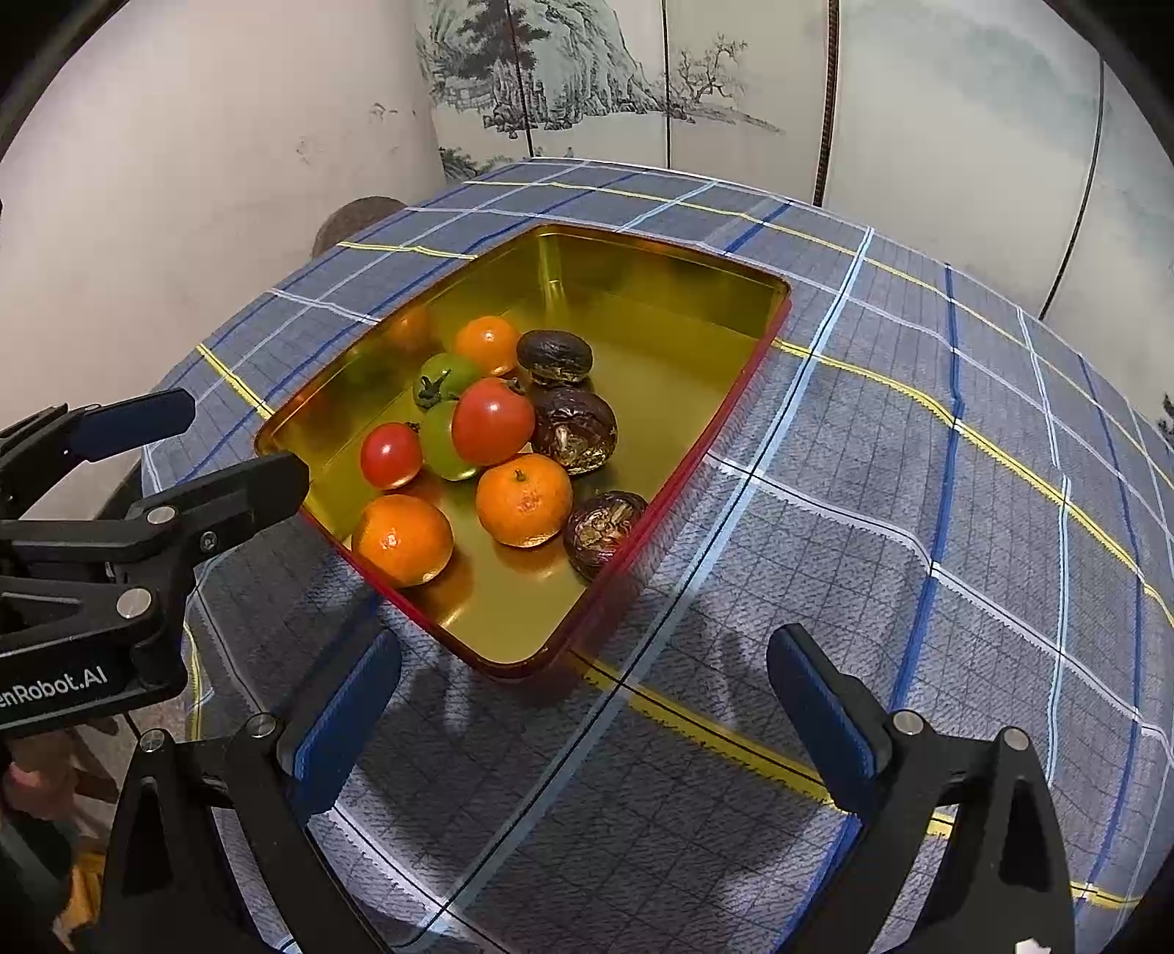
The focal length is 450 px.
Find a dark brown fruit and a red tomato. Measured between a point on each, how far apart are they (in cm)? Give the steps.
Dark brown fruit: pixel (601, 521), depth ~ 16.3 cm
Red tomato: pixel (495, 419), depth ~ 16.0 cm
Offset in the image plane ~ 5.3 cm
Depth offset = 16.3 - 16.0 = 0.3 cm
Total distance = sqrt(offset in the image plane**2 + depth offset**2) = sqrt(5.3**2 + 0.3**2) = 5.3 cm
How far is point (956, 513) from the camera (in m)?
0.172
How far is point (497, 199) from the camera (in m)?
0.459
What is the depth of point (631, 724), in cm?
14.0
